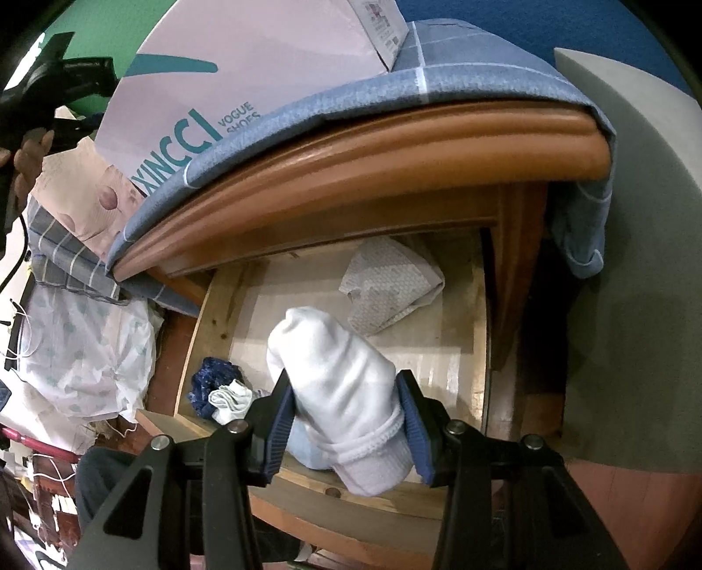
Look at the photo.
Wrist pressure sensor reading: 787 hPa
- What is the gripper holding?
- a rolled-up piece of white fabric
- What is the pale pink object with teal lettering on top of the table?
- a shoe box
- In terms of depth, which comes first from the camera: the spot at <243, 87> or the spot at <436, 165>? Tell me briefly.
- The closer one is the spot at <436, 165>.
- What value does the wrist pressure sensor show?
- 787 hPa
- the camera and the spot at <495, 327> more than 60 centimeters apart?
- No.
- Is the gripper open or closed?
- The gripper is partly closed, with its jaws gripping something.
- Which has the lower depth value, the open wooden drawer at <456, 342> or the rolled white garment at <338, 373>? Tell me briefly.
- The rolled white garment is the nearer one.
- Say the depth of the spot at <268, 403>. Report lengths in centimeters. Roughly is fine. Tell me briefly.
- It's roughly 9 centimeters from the lens.
